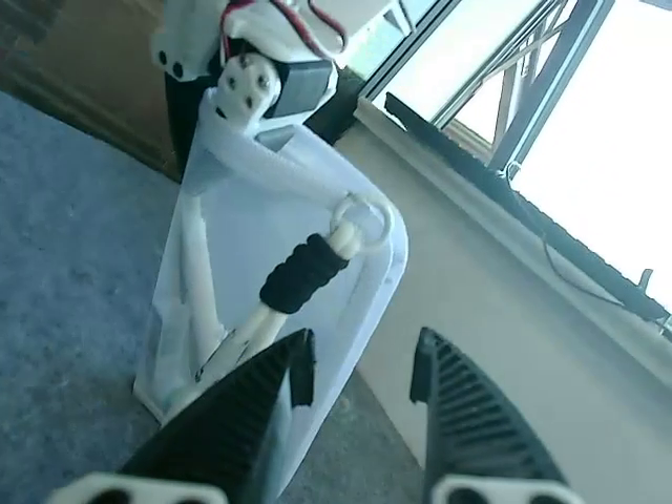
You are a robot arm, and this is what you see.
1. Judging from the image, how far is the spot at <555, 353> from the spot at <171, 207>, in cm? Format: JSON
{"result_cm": 47.2}
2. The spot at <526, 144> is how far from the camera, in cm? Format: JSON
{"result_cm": 100.1}
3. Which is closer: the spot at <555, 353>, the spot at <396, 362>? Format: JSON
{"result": "spot at <555, 353>"}
